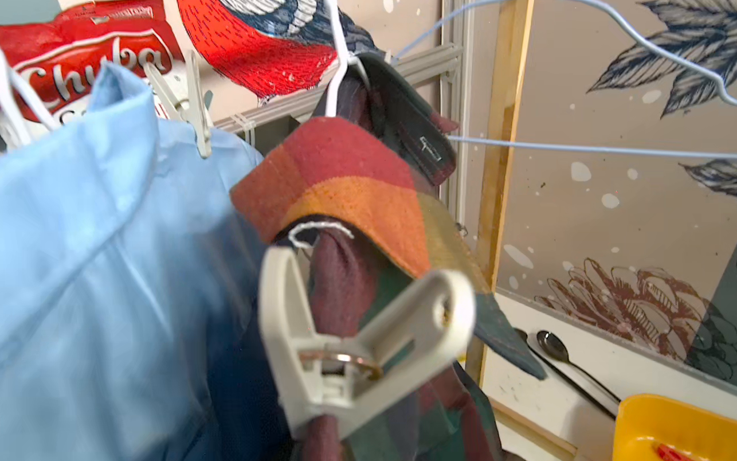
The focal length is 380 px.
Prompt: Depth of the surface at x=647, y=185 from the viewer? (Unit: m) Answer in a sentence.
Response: Relative to the camera, the surface at x=647, y=185 sits at a depth of 0.648m.

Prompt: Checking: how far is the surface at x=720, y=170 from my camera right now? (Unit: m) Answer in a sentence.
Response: Measured from the camera, the surface at x=720, y=170 is 0.588m away.

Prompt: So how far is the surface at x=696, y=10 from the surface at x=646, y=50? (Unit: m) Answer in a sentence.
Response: The real-world distance between the surface at x=696, y=10 and the surface at x=646, y=50 is approximately 0.057m.

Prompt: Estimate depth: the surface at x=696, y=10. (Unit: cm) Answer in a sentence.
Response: Looking through the camera, the surface at x=696, y=10 is about 53.8cm away.

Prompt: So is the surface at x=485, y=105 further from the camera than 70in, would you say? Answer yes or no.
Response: No

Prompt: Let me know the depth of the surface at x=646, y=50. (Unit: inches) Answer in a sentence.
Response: Measured from the camera, the surface at x=646, y=50 is 22.9in away.

